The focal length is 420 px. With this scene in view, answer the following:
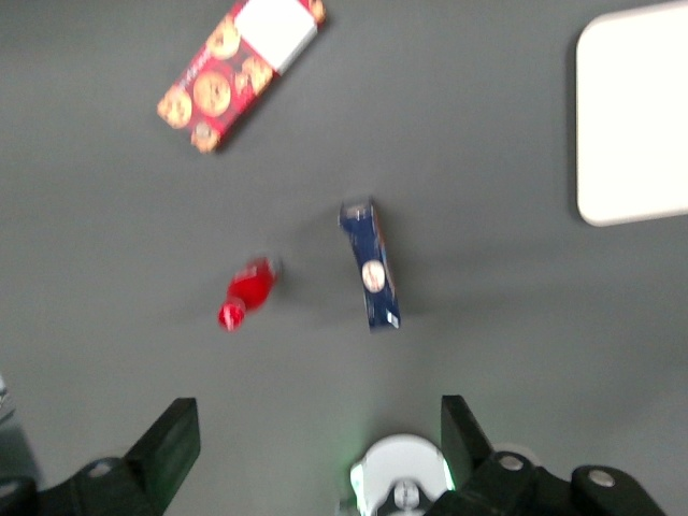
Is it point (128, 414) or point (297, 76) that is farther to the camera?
point (128, 414)

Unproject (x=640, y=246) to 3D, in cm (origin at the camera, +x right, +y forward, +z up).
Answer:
(41.9, 59.2, 2.4)

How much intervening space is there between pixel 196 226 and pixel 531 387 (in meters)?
0.58

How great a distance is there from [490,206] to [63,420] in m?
0.79

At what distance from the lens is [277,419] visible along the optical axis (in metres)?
0.71

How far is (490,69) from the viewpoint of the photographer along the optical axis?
522 mm

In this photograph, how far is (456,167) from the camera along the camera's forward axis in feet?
1.86

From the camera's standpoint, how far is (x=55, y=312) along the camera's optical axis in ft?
2.11

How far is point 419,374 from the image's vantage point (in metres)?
0.68

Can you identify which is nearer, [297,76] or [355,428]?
[297,76]

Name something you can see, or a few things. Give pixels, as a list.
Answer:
- bottle (245, 294)
- cookie box (371, 266)

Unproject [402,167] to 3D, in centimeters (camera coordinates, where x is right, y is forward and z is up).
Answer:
(7.6, 56.8, 13.1)

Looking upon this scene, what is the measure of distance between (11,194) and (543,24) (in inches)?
29.25

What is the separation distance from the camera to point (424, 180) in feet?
1.88

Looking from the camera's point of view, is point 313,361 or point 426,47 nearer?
point 426,47

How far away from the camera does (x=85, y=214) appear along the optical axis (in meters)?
0.59

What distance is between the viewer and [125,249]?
0.61m

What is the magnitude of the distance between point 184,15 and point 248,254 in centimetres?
31.2
